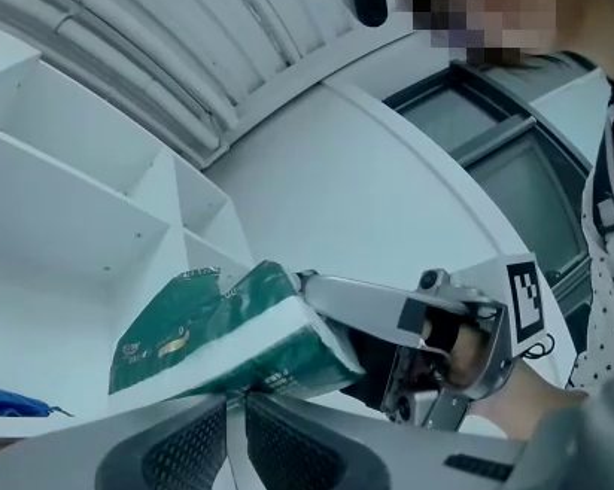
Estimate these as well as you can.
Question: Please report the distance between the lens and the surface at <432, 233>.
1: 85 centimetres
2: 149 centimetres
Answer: 1

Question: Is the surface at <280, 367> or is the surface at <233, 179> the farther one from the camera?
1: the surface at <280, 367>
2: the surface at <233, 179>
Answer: 2

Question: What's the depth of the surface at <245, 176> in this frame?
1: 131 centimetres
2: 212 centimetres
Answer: 1

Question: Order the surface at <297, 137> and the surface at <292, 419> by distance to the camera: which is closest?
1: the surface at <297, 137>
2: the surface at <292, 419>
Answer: 2

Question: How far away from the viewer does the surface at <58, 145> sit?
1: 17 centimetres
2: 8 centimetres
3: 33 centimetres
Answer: 3

